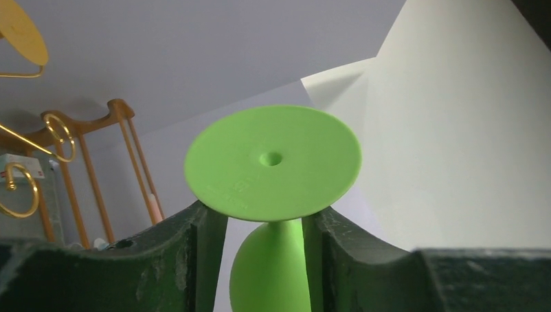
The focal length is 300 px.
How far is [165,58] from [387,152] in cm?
79.4

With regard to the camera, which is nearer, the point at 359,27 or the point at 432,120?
the point at 359,27

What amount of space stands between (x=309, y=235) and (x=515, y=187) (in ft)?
4.25

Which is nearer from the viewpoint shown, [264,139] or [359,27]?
[264,139]

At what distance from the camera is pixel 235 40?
80.0 cm

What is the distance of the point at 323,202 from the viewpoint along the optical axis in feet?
0.34

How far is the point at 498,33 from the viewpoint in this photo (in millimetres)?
1306

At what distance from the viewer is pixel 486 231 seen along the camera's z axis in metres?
1.01

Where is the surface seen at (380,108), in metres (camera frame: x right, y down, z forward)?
(0.405, -0.180, 1.134)

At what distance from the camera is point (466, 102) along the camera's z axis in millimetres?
1170

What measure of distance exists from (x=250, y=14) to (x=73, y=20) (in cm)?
38.6

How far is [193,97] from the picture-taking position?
942 millimetres

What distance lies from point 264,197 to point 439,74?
4.378ft

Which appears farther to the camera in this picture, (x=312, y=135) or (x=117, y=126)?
(x=117, y=126)

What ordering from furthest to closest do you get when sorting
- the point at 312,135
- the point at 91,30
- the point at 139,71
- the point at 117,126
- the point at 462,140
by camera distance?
the point at 462,140, the point at 117,126, the point at 139,71, the point at 91,30, the point at 312,135

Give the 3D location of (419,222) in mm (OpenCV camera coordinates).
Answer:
(491, 226, 1003)

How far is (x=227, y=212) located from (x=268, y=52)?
0.86 metres

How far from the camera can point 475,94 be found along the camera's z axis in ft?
3.89

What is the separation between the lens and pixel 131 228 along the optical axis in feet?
2.92

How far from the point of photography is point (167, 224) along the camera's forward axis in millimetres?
94

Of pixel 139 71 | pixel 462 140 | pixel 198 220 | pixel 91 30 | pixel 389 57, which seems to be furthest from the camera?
pixel 389 57

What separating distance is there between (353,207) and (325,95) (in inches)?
17.13

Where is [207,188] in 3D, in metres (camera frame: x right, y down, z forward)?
(-0.025, 0.012, 0.112)
